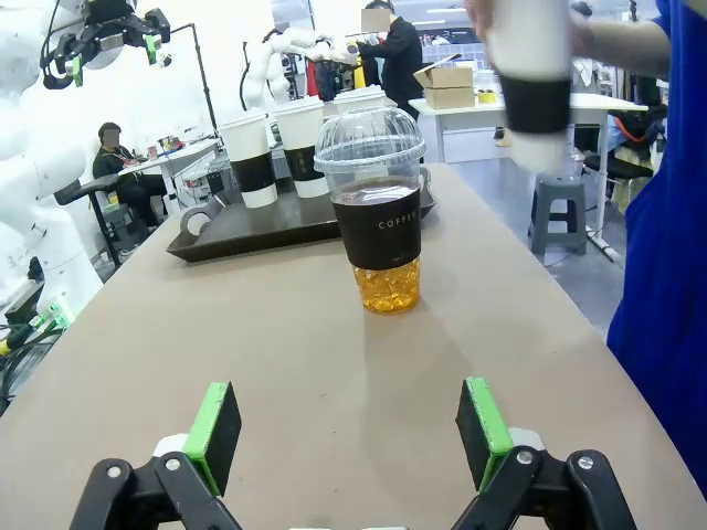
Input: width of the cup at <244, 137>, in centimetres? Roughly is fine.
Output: The cup at <244, 137>: about 7cm.
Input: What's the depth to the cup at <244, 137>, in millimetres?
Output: Its depth is about 628mm.
